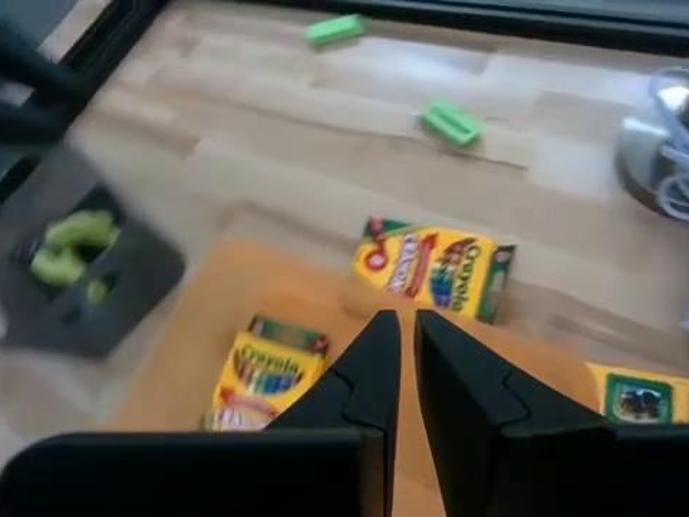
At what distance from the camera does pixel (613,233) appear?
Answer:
304 millimeters.
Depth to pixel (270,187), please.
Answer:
426 millimeters.
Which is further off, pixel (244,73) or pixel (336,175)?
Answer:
Pixel (244,73).
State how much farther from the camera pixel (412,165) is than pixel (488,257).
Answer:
66 millimeters.
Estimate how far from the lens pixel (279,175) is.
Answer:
429 millimeters.
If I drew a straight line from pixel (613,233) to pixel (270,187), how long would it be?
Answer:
278 millimeters.
